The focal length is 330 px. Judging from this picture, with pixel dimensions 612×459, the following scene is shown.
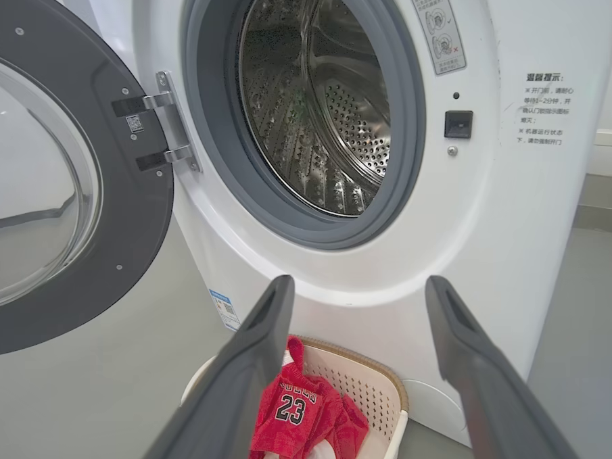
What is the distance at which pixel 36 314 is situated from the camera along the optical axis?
17.89 inches

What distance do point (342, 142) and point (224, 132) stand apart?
0.279 meters

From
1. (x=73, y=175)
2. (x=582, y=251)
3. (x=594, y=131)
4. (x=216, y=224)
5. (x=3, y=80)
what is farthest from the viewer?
(x=582, y=251)

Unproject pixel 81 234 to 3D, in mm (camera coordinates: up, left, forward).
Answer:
(-7, 286, 456)

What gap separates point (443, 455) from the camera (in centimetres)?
42.8

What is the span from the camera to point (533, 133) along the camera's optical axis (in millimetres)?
201

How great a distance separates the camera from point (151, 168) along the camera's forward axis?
476 mm

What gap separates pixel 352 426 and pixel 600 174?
0.916 meters

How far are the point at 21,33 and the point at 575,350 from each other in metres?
0.873

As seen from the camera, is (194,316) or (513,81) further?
(194,316)

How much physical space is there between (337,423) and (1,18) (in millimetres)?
596

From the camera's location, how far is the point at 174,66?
43.3cm

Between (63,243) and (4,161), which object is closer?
(4,161)

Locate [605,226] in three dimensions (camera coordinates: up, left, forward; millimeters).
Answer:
(8, -737, 714)

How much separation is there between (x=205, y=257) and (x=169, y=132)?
0.736 ft

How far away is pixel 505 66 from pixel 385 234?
0.640 ft

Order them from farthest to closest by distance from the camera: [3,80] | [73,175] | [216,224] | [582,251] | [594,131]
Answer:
[582,251]
[216,224]
[73,175]
[3,80]
[594,131]

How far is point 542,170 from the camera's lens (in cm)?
20.8

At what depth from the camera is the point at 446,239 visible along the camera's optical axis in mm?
297

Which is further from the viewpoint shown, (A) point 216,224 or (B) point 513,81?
(A) point 216,224

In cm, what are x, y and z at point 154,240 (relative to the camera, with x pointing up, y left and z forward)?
(-1.6, 21.7, 50.8)

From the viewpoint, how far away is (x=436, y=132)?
262 mm

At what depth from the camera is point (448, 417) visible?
1.329ft
